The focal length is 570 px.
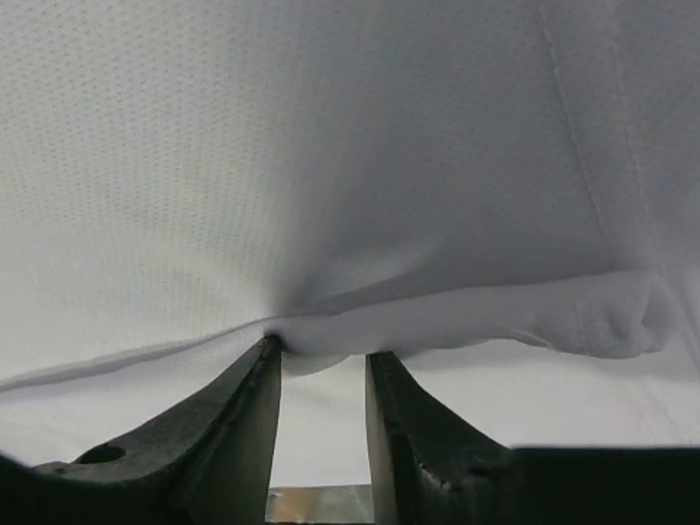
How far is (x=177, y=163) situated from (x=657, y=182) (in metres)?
0.079

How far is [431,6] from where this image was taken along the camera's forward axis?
72 millimetres

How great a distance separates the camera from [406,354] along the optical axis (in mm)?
144

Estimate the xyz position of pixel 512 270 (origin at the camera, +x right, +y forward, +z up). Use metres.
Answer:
(0.033, 0.116, -0.002)

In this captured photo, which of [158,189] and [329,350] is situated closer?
[158,189]

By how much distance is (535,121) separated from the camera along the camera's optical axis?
85mm

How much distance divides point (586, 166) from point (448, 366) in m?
0.073

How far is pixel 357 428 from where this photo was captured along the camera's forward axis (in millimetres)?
199

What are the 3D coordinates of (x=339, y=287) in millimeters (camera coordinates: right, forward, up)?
(-2, 128, -6)

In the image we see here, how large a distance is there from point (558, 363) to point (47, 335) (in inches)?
5.58

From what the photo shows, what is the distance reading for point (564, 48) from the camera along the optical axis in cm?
7.5

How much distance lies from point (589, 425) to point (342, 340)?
89 millimetres

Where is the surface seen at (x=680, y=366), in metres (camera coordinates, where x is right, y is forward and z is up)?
(0.080, 0.137, -0.025)

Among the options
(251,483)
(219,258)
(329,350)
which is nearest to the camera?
(251,483)

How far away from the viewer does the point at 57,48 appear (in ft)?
0.269

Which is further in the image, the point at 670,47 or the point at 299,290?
the point at 299,290

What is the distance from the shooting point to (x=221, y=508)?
0.253 ft

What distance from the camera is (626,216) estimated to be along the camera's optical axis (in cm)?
9.8

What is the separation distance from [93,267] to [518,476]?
120mm

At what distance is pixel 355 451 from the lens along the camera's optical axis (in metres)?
0.222

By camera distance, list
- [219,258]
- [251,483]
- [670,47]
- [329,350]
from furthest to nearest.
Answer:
[329,350], [219,258], [251,483], [670,47]
